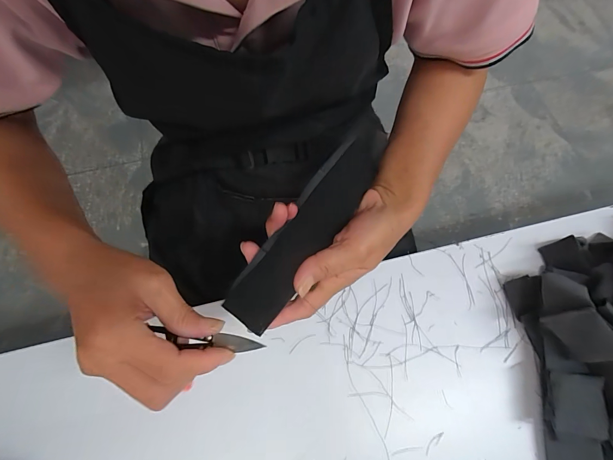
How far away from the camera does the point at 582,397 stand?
0.957 ft

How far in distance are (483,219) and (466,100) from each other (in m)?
1.156

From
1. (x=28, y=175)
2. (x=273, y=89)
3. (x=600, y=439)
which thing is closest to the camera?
(x=273, y=89)

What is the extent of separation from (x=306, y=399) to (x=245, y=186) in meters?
0.238

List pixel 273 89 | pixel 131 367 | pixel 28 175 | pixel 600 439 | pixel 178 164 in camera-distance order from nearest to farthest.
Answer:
1. pixel 131 367
2. pixel 273 89
3. pixel 28 175
4. pixel 600 439
5. pixel 178 164

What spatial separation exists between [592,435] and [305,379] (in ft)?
0.869

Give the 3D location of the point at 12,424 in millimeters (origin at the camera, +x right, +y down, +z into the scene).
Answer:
(-288, 190, 315)

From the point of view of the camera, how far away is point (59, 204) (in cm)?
24.0

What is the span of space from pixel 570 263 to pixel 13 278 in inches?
61.35

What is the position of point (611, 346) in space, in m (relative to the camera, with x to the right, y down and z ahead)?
(0.264, 0.101, 0.279)

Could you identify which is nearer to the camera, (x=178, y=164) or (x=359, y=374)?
(x=359, y=374)

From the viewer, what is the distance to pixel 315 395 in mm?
325

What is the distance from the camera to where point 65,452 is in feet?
1.010

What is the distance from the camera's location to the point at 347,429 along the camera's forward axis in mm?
313

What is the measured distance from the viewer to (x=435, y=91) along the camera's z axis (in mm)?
299

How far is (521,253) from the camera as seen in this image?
15.40 inches

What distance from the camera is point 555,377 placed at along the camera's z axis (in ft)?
0.990

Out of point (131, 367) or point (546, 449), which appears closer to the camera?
point (131, 367)

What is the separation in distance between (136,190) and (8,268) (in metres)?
0.505

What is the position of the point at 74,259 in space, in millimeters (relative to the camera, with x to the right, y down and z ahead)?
(-151, 19, 209)

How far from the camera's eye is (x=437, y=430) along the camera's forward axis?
314 mm

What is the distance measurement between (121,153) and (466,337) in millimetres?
1458
